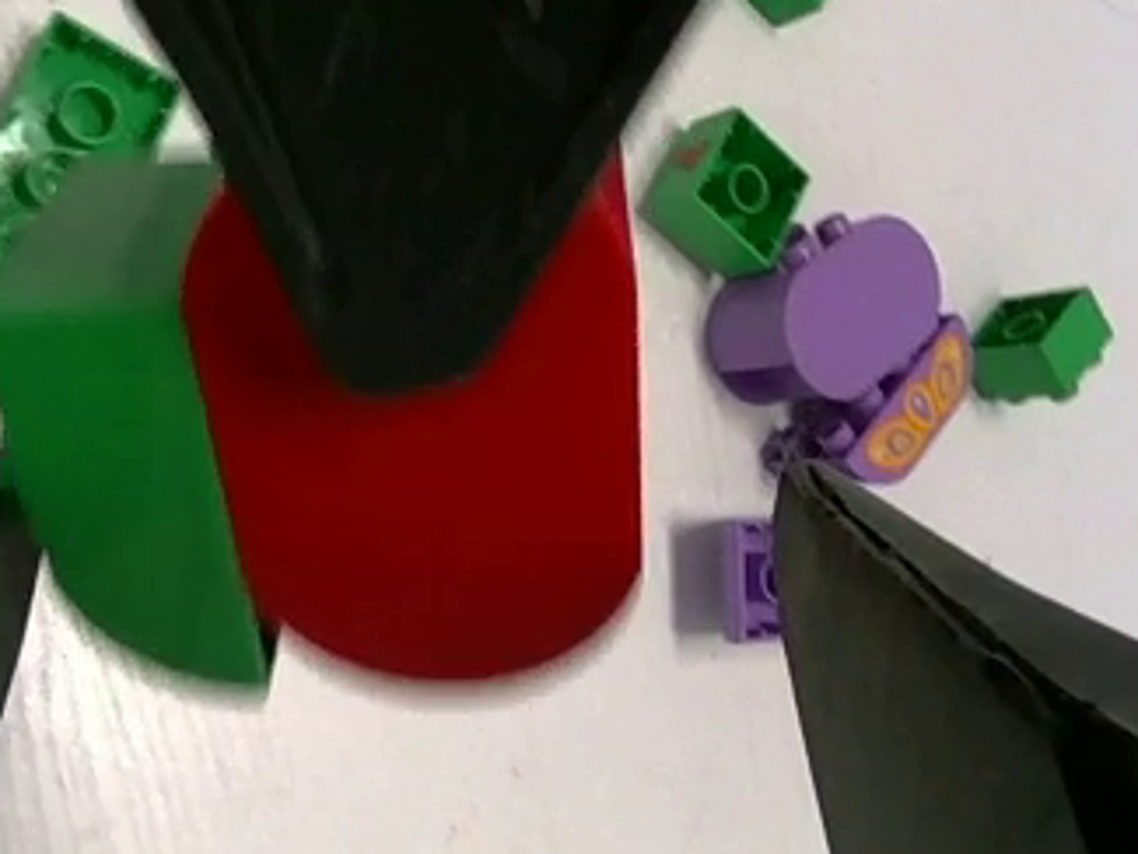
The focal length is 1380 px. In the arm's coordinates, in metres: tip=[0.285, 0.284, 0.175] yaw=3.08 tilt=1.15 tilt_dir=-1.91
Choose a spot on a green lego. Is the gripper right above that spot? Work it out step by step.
Green lego: at (726, 187)
Going straight down, the gripper lands at: (401, 490)
Error right in the picture ≈ 0.169 m
Error up in the picture ≈ 0.096 m
Picture right, in the arm's axes = (cos(yaw), sin(yaw)) = (cos(3.08), sin(3.08)) = (-0.998, 0.062)
Picture up, in the arm's axes = (-sin(yaw), cos(yaw)) = (-0.062, -0.998)
Move = error right * picture right + error up * picture up = 0.169 * (-0.998, 0.062) + 0.096 * (-0.062, -0.998) = (-0.175, -0.085) m
New position = tip + move = (0.285, 0.284) + (-0.175, -0.085) = (0.110, 0.199) m
Distance to move = sqrt((-0.175)^2 + (-0.085)^2) = 0.195 m
Lined up (within 0.02 m)? 0.195 >= 0.02, so no
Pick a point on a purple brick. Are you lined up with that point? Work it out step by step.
Purple brick: at (751, 600)
Going straight down, the gripper lands at: (401, 490)
Error right in the picture ≈ 0.180 m
Error up in the picture ≈ -0.012 m
Picture right, in the arm's axes = (cos(yaw), sin(yaw)) = (cos(3.08), sin(3.08)) = (-0.998, 0.062)
Picture up, in the arm's axes = (-sin(yaw), cos(yaw)) = (-0.062, -0.998)
Move = error right * picture right + error up * picture up = 0.180 * (-0.998, 0.062) + (-0.012) * (-0.062, -0.998) = (-0.179, 0.023) m
New position = tip + move = (0.285, 0.284) + (-0.179, 0.023) = (0.106, 0.307) m
Distance to move = sqrt((-0.179)^2 + 0.023^2) = 0.180 m
Lined up (within 0.02 m)? 0.180 >= 0.02, so no
